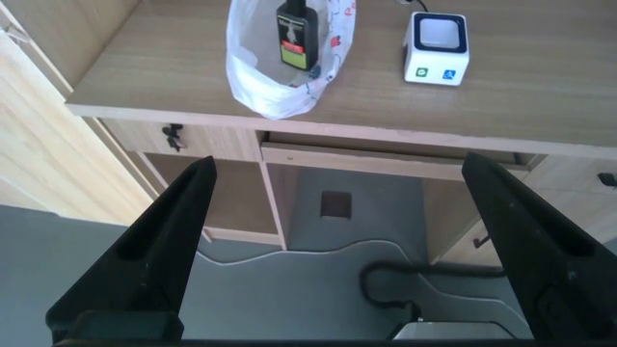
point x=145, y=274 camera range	7.7 cm.
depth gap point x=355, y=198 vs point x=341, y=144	64.7 cm.
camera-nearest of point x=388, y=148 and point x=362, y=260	Point x=388, y=148.
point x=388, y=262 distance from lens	110.8 cm.
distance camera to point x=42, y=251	117.7 cm.
